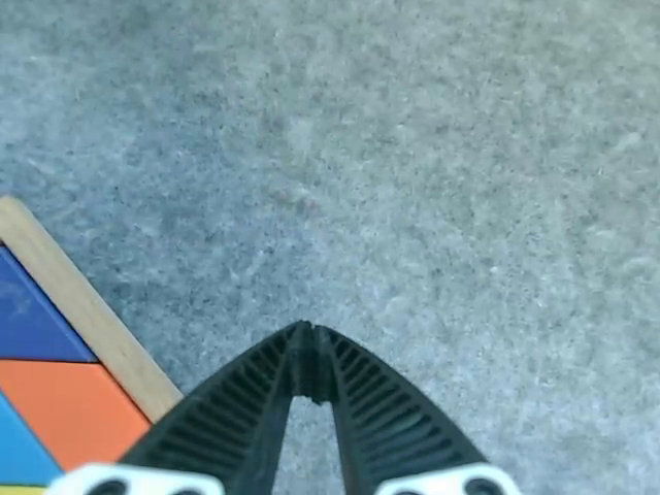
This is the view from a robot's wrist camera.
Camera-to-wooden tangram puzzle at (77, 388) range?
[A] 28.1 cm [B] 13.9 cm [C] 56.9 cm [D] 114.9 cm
[B] 13.9 cm
